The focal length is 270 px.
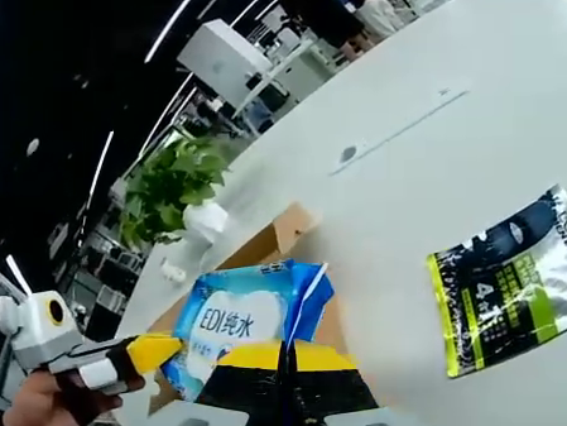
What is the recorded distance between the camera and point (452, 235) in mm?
228

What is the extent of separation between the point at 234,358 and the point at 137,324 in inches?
45.56

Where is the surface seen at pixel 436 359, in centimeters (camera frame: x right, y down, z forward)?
(12.5, 12.0, 16.9)

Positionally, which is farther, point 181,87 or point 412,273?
point 181,87

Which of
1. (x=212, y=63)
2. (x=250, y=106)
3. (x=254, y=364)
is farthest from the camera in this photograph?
(x=212, y=63)

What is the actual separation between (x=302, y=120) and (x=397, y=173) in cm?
55.2

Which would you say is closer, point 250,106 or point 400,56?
point 400,56

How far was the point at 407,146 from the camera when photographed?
36.4cm

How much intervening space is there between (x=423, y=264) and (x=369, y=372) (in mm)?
118

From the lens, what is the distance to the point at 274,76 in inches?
115.92

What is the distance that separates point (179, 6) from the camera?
2.844 meters

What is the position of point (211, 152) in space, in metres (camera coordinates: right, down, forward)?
(-0.195, -0.164, 0.694)

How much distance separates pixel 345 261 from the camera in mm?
329

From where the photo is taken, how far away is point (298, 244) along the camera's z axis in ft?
1.412

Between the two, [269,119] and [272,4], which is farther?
[272,4]

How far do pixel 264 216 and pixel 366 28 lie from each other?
2548 millimetres

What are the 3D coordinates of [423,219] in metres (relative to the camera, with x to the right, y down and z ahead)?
(0.156, 0.007, 0.269)

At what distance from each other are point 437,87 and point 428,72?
0.271 ft

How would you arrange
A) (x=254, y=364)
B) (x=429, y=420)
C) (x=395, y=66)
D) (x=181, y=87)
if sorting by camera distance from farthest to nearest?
(x=181, y=87), (x=395, y=66), (x=429, y=420), (x=254, y=364)

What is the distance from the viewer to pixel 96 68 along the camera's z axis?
9.324 feet

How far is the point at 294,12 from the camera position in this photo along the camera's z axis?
6.899 feet

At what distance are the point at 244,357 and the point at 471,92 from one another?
0.443 metres

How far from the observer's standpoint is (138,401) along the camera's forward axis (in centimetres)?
52.7
